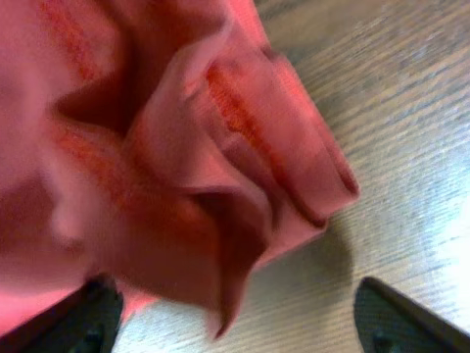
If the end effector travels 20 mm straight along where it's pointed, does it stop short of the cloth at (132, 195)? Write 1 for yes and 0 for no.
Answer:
0
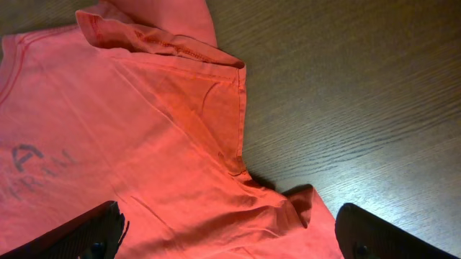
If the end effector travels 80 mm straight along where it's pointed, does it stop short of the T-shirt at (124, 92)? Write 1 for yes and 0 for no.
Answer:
1
